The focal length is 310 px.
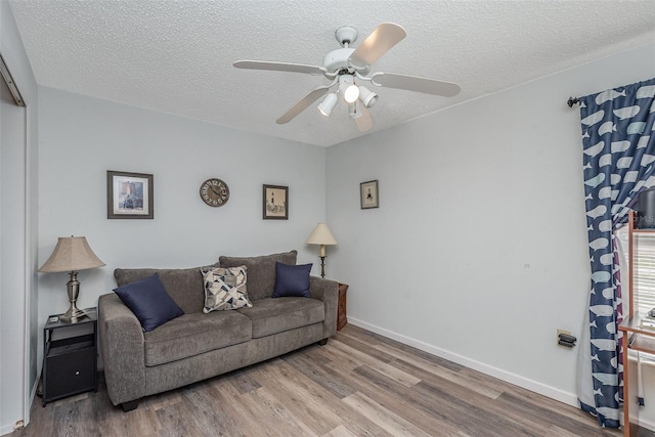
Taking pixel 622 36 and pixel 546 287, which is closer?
pixel 622 36

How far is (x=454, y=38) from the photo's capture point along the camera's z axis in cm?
196

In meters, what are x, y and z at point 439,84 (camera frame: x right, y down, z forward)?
(0.61, -0.73, 1.71)

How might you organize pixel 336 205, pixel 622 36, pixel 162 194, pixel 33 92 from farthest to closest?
pixel 336 205
pixel 162 194
pixel 33 92
pixel 622 36

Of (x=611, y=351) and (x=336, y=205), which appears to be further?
(x=336, y=205)

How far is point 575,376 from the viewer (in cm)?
229

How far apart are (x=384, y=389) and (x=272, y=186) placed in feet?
8.76

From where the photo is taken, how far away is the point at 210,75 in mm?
2432

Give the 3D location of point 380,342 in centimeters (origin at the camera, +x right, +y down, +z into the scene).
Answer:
(60, 140, 354)

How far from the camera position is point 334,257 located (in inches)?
175

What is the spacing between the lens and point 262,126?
3.72m

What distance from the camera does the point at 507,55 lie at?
7.11 feet

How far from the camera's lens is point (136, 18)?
177cm

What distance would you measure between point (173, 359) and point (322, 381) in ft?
3.99

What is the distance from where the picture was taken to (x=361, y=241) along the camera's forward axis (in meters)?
4.07

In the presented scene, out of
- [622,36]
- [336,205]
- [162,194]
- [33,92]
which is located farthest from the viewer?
[336,205]

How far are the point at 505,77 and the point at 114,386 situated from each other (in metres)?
3.69

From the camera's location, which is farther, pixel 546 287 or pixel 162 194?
pixel 162 194

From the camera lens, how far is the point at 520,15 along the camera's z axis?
68.9 inches

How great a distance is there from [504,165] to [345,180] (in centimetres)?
208

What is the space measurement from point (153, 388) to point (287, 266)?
172 cm

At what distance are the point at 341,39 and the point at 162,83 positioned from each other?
161 cm

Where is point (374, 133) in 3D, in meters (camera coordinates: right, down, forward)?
(0.58, -1.06, 3.89)
